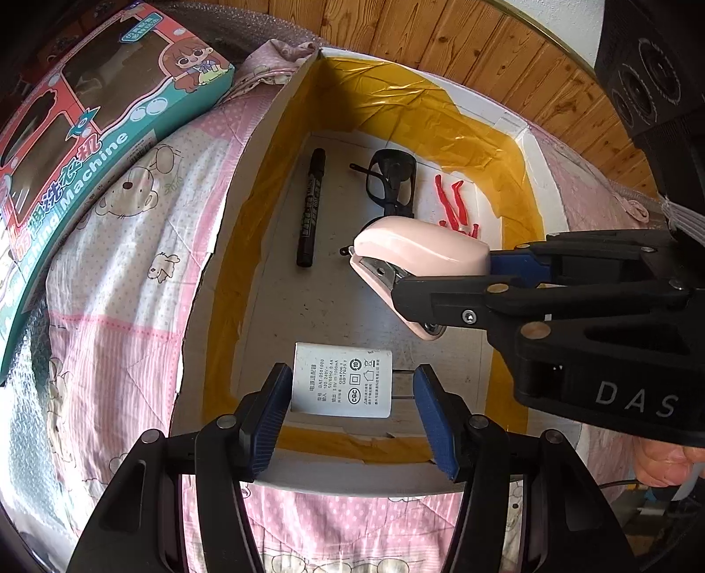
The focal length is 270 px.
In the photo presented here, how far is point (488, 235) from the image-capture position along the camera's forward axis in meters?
0.268

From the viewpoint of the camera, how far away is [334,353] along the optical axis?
109 mm

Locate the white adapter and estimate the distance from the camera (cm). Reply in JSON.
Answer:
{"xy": [343, 380], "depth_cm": 10.6}

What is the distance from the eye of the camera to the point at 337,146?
0.268 metres

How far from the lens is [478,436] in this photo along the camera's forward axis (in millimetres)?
69

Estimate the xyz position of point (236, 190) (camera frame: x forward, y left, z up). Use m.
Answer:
(0.125, 0.061, 0.057)

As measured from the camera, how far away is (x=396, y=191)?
244 mm

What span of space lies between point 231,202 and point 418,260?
0.313ft

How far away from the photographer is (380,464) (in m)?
0.116

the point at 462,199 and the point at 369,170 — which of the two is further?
the point at 462,199

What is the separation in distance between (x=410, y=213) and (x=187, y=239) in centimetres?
22.0

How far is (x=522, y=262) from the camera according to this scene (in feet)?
0.322

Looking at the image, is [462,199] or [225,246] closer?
[225,246]

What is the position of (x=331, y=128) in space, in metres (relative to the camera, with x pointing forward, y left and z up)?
(0.260, 0.024, 0.190)

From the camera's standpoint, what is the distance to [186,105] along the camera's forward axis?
0.625ft

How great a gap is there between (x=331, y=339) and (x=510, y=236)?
198mm

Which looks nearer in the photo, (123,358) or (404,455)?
(404,455)

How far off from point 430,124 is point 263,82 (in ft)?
0.679
